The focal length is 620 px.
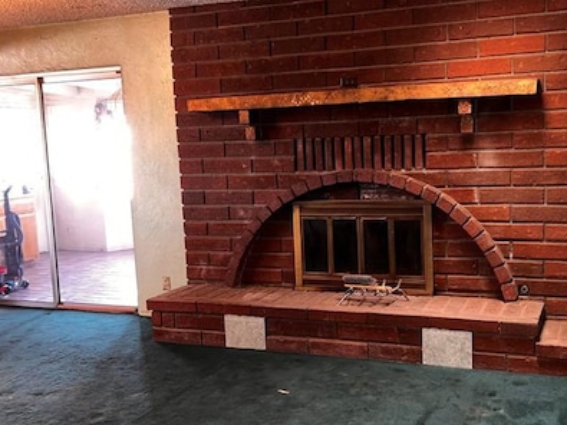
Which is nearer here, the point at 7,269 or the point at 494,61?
the point at 494,61

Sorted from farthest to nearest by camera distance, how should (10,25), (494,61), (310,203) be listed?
(10,25)
(310,203)
(494,61)

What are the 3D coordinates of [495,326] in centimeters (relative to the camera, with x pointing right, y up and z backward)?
(112, -60, -317)

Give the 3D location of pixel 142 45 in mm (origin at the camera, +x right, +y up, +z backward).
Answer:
(-982, 1180, -4510)

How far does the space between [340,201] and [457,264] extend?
831 mm

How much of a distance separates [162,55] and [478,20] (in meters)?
2.18

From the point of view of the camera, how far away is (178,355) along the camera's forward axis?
3861 mm

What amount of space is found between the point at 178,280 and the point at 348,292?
4.52 ft

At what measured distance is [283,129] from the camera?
407 centimetres

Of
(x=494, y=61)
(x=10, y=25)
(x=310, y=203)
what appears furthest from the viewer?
(x=10, y=25)

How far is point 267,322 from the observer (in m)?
3.81

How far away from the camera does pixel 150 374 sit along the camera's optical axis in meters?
3.57

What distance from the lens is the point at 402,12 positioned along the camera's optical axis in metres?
3.62

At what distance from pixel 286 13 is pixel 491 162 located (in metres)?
1.60

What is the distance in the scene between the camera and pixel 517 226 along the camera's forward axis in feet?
11.4

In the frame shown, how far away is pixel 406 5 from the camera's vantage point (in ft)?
11.8

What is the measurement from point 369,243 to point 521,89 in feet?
4.31

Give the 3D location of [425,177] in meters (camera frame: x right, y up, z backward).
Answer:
(0.86, 0.21, -3.66)

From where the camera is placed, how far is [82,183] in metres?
5.37

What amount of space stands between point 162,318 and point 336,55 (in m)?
2.02

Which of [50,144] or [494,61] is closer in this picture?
[494,61]

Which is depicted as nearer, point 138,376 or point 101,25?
point 138,376

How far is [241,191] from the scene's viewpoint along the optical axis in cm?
425
